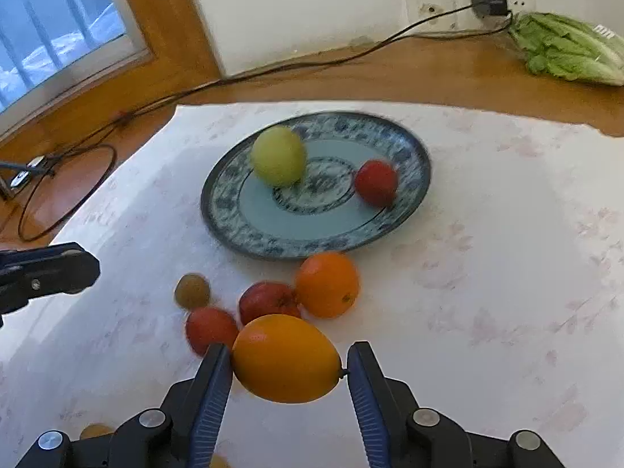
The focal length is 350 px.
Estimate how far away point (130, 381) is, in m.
0.198
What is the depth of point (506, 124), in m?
0.270
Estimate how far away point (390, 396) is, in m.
0.085
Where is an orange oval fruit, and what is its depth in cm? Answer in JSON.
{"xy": [286, 359], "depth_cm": 10.9}
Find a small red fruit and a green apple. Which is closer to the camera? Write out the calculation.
Small red fruit: pixel (375, 182), depth ≈ 21.8 cm
Green apple: pixel (278, 156), depth ≈ 24.9 cm
Depths: 21.8 < 24.9
Closer: small red fruit
